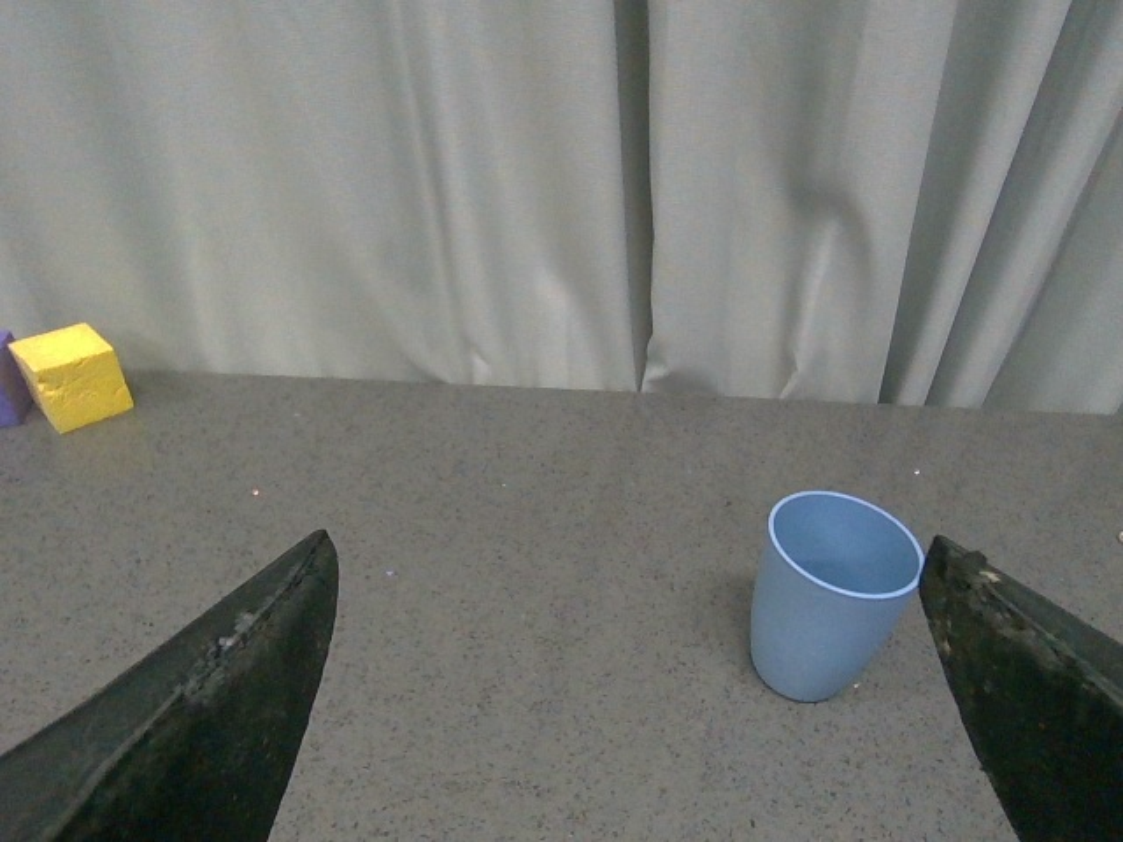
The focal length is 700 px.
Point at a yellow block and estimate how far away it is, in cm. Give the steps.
Location: (72, 374)
Edge pixels: (54, 330), (92, 423)
Apparent size = √((92 − 54)² + (423 − 330)²) = 100 px
True size ≈ 8.2 cm
Depth = focal length × true size ÷ apparent size = 700 × 8.2 ÷ 100 = 57.4 cm
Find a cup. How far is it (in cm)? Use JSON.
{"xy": [834, 599], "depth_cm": 33.2}
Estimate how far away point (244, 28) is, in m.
0.494
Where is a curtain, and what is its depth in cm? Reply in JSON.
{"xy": [439, 193], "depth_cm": 56.7}
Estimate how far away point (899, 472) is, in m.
0.608
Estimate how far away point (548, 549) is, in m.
0.492
